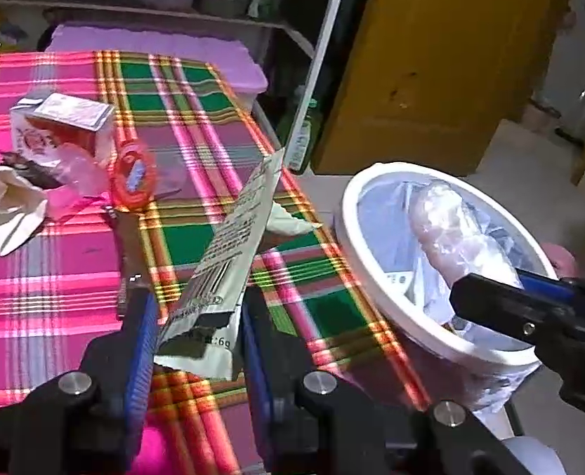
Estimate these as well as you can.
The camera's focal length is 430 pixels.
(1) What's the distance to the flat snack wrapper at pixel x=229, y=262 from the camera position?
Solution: 0.12 meters.
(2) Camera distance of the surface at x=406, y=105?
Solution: 1.30 meters.
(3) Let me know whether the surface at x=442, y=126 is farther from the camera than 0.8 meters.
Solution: Yes.
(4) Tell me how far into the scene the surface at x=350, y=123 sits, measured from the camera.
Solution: 1.26 meters.
